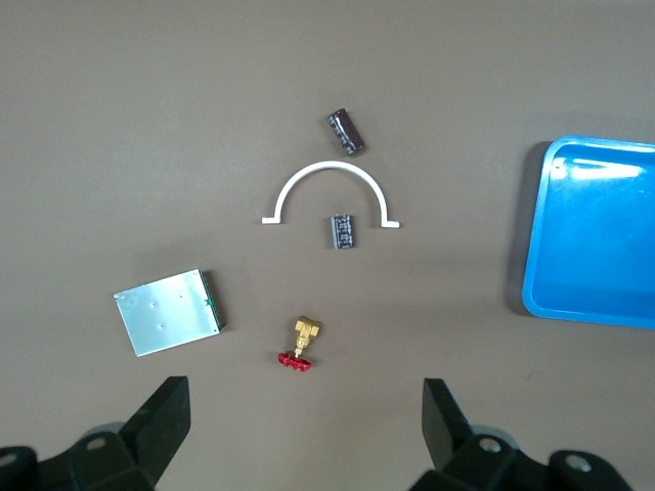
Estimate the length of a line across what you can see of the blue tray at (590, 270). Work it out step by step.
True size ≈ 26.3 cm
Edges: (587, 322), (606, 140)
Size in pixels = √((606 − 587)² + (322 − 140)²) = 183 px
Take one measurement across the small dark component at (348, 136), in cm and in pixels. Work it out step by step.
True size ≈ 6.4 cm
Edges: (335, 113), (358, 152)
Size in pixels = √((358 − 335)² + (152 − 113)²) = 45 px
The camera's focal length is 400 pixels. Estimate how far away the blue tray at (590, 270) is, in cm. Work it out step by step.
Depth = focal length × true size / size in pixels = 400 × 26.3 / 183 = 57.5 cm
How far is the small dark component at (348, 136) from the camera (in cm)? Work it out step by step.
Depth = focal length × true size / size in pixels = 400 × 6.4 / 45 = 56.9 cm
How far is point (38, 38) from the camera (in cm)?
56.5
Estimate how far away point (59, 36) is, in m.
0.564
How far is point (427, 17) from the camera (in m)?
0.565
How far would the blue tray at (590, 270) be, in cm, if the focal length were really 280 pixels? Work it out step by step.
Depth = focal length × true size / size in pixels = 280 × 26.3 / 183 = 40.2 cm
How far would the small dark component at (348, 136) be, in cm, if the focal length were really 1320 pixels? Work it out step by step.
Depth = focal length × true size / size in pixels = 1320 × 6.4 / 45 = 187.7 cm
